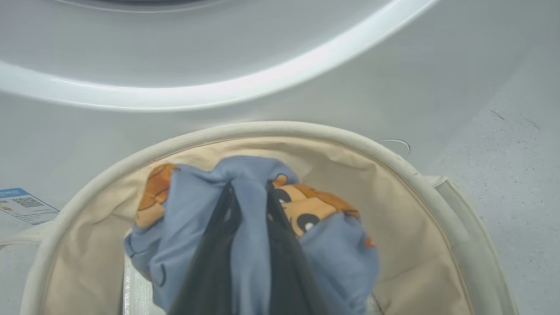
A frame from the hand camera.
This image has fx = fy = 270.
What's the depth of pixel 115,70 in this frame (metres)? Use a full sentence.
The estimated depth of pixel 115,70 from the camera is 0.203 m.
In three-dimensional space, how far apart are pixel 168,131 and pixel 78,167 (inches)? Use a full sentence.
Measured in 3D, the distance from pixel 168,131 to pixel 78,167 is 4.7 in.
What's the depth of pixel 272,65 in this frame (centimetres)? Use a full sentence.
The camera sees pixel 272,65 at a depth of 22.9 cm.
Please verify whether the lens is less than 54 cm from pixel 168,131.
Yes.
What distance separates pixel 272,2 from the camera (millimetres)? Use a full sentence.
From the lens, pixel 272,2 is about 187 mm away.
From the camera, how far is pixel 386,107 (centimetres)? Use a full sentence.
In this image, the depth of pixel 386,107 is roughly 27.5 cm.
